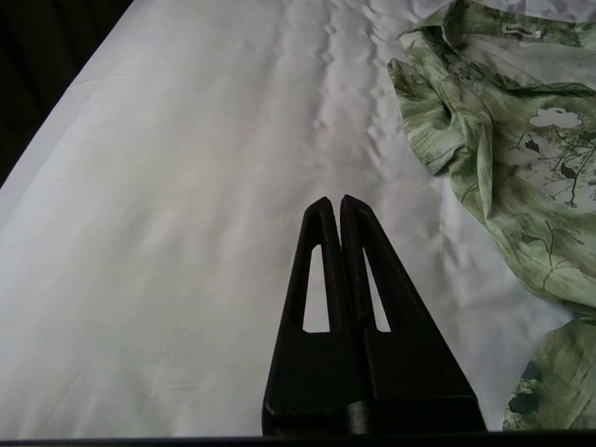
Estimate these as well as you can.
How far from the camera would you say the shirt located at <555, 162> is in inches?
The z-distance from the camera to the shirt located at <555, 162> is 16.6 inches.
What's the camera's distance to the point at <5, 268> in inches?
The distance from the camera to the point at <5, 268> comes out to 11.8 inches.
Camera distance of the point at <568, 295> in inches?
By my estimate, the point at <568, 295> is 11.6 inches from the camera.
dist the point at <496, 424> to the shirt located at <555, 162> in inches?
The estimated distance from the shirt located at <555, 162> to the point at <496, 424> is 11.3 inches.
I need to know which of the point at <268, 51> and the point at <87, 269> is farther from the camera.
Of the point at <268, 51> and the point at <87, 269>, the one sitting further away is the point at <268, 51>.
How far off is the point at <496, 424> from whoever took this picture in inches?
In this image, the depth of the point at <496, 424> is roughly 10.6 inches.
How far into the scene is the point at <33, 231>, counting from the camera in inches?
Seen from the camera, the point at <33, 231> lies at a depth of 12.6 inches.
